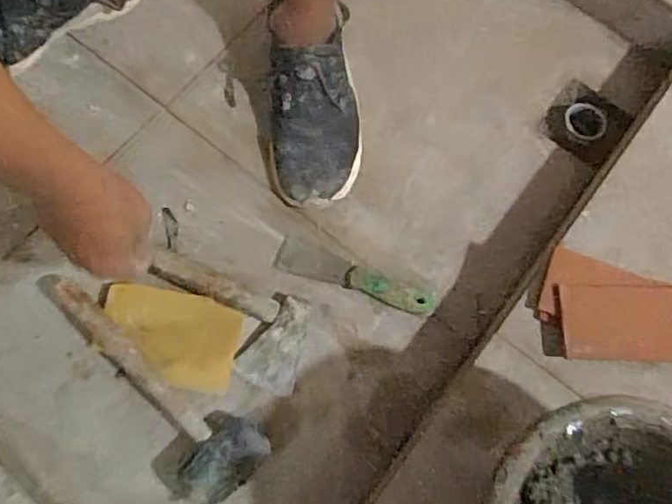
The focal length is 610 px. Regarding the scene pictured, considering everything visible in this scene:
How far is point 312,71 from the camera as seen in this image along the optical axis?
0.71 m

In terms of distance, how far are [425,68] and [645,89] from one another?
0.923ft

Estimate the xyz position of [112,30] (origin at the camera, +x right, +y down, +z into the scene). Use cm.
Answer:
(-29.5, -29.3, 80.8)

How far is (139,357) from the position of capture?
0.65 m

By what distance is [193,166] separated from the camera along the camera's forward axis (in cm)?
76.8

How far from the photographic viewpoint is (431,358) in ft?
2.24

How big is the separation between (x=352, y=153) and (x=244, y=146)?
0.14 metres

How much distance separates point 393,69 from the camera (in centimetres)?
84.9

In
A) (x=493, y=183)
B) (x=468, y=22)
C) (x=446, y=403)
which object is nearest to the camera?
(x=446, y=403)

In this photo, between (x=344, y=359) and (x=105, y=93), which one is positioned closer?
(x=344, y=359)

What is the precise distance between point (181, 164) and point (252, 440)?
35.2cm

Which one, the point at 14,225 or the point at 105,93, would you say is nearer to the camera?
the point at 14,225

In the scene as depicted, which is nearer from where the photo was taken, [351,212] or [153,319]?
[153,319]

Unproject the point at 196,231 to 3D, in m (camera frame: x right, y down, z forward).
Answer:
(-0.167, -0.025, 0.733)

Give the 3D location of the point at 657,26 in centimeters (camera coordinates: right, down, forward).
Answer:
(40.5, -28.4, 76.9)

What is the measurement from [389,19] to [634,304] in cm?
50.7

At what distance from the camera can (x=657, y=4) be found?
0.77 metres

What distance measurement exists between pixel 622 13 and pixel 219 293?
24.79 inches

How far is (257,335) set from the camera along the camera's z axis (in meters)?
0.68

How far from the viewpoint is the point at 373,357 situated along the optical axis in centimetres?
70.4

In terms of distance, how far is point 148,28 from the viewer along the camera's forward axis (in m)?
0.82

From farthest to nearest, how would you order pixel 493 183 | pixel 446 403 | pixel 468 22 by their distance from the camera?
pixel 468 22, pixel 493 183, pixel 446 403

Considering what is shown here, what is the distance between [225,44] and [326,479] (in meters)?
0.56
